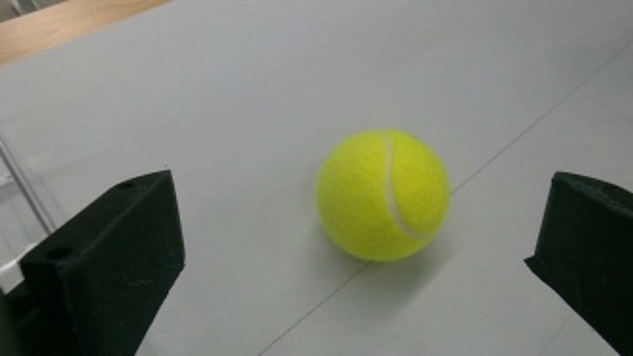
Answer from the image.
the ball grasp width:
6.3cm.
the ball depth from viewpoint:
18.0cm.
